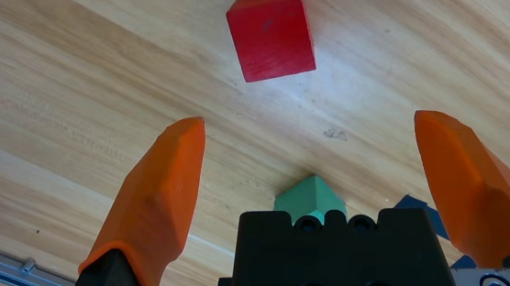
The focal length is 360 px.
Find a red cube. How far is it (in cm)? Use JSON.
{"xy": [271, 33], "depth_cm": 18.6}
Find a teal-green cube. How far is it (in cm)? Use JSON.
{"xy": [310, 201], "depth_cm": 24.9}
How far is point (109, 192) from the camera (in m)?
0.288
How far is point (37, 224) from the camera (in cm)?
30.5
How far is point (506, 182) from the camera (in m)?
0.094
